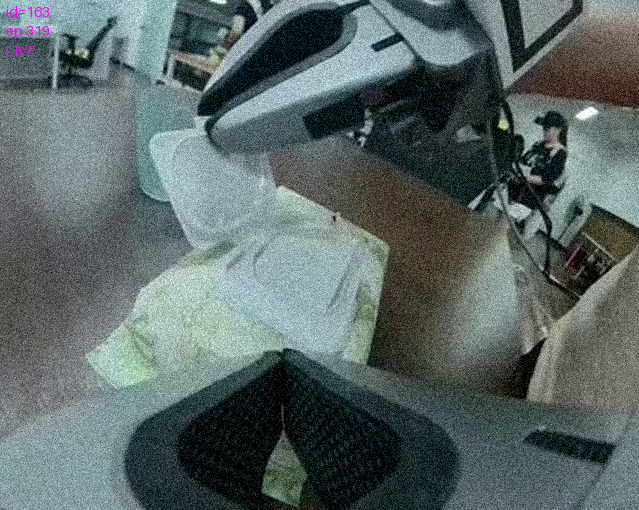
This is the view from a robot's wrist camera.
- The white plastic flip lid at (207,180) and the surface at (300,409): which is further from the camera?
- Depth comparison of the white plastic flip lid at (207,180) and the surface at (300,409): the farther is the white plastic flip lid at (207,180).
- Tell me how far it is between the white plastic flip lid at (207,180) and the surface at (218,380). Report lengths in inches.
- The distance from the white plastic flip lid at (207,180) to the surface at (218,380) is 3.7 inches.
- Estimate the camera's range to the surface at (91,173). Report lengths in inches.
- In this image, the depth of the surface at (91,173) is roughly 8.3 inches.
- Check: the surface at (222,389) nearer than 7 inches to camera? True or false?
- True.
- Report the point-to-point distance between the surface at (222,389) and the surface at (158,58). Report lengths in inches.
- The distance from the surface at (222,389) to the surface at (158,58) is 222.0 inches.
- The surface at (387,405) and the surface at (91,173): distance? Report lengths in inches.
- The surface at (91,173) lies at a distance from the surface at (387,405) of about 12.1 inches.
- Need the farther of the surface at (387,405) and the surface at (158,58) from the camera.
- Between the surface at (387,405) and the surface at (158,58), the more distant from the lens is the surface at (158,58).
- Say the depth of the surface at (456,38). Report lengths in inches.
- The surface at (456,38) appears at a camera distance of 3.2 inches.
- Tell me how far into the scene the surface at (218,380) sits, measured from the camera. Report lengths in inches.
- From the look of it, the surface at (218,380) is 3.3 inches from the camera.
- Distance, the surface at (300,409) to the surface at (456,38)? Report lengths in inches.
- Straight-line distance, the surface at (300,409) to the surface at (456,38): 5.9 inches.
